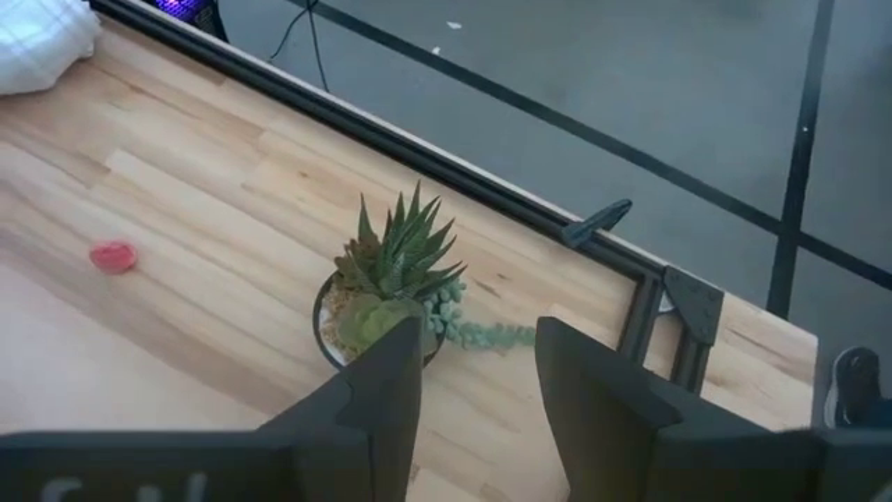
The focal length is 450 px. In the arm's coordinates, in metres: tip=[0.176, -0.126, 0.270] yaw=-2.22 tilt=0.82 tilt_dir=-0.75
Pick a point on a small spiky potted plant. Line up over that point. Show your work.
Small spiky potted plant: pixel (390, 278)
Where the gripper would land: (419, 429)
Error right in the image ≈ -0.028 m
Error up in the image ≈ 0.094 m
Image right, in the arm's axes = (cos(yaw), sin(yaw)) = (cos(-2.22), sin(-2.22)) = (-0.605, -0.797)
Image up, in the arm's axes = (-sin(yaw), cos(yaw)) = (0.797, -0.605)
Move = error right × image right + error up × image up = -0.028 × (-0.605, -0.797) + 0.094 × (0.797, -0.605) = (0.092, -0.035) m
Goal = tip + move = (0.176, -0.126) + (0.092, -0.035) = (0.268, -0.161) m
Distance to move = √(0.092² + (-0.035)²) = 0.098 m
Already lined up (within 0.02 m)? 0.098 ≥ 0.02, so no
